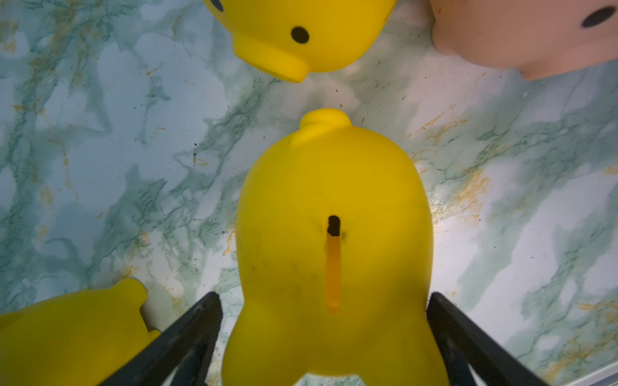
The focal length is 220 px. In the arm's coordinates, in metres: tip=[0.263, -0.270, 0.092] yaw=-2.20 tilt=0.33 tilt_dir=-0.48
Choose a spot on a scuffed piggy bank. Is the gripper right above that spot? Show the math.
Scuffed piggy bank: at (293, 39)
Going straight down, the gripper lands at: (319, 304)
Error right in the image ≈ -0.011 m
Error up in the image ≈ 0.105 m
Image right, in the arm's axes = (cos(yaw), sin(yaw)) = (cos(-2.20), sin(-2.20)) = (-0.589, -0.808)
Image up, in the arm's axes = (-sin(yaw), cos(yaw)) = (0.808, -0.589)
Move = error right · image right + error up · image up = -0.011 · (-0.589, -0.808) + 0.105 · (0.808, -0.589) = (0.091, -0.053) m
New position = tip + move = (0.263, -0.270) + (0.091, -0.053) = (0.354, -0.323) m
Distance to move = √(0.091² + (-0.053)²) = 0.105 m
Lined up (within 0.02 m)? 0.105 ≥ 0.02, so no
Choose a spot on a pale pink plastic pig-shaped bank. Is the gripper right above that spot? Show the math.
Pale pink plastic pig-shaped bank: at (546, 38)
Going straight down, the gripper lands at: (319, 304)
Error right in the image ≈ 0.093 m
Error up in the image ≈ 0.105 m
Image right, in the arm's axes = (cos(yaw), sin(yaw)) = (cos(-2.20), sin(-2.20)) = (-0.589, -0.808)
Image up, in the arm's axes = (-sin(yaw), cos(yaw)) = (0.808, -0.589)
Move = error right · image right + error up · image up = 0.093 · (-0.589, -0.808) + 0.105 · (0.808, -0.589) = (0.030, -0.137) m
New position = tip + move = (0.263, -0.270) + (0.030, -0.137) = (0.293, -0.407) m
Distance to move = √(0.030² + (-0.137)²) = 0.140 m
Lined up (within 0.02 m)? 0.140 ≥ 0.02, so no
